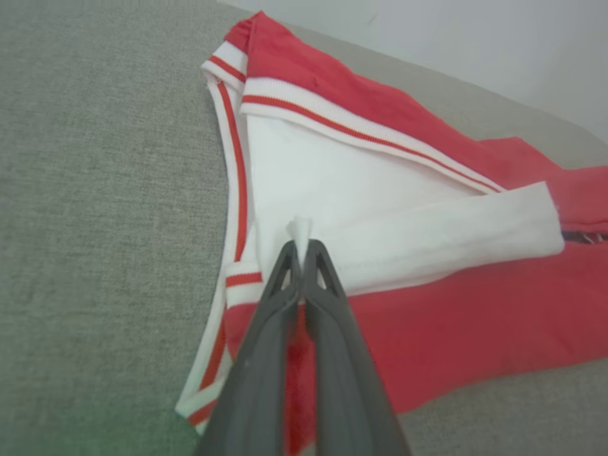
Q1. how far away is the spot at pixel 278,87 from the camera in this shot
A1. 0.162 meters

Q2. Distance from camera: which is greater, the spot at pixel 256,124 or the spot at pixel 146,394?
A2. the spot at pixel 256,124

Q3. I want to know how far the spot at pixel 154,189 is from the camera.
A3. 0.124 meters

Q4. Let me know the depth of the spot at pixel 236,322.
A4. 0.101 meters

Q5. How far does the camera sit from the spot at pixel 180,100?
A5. 0.160 meters

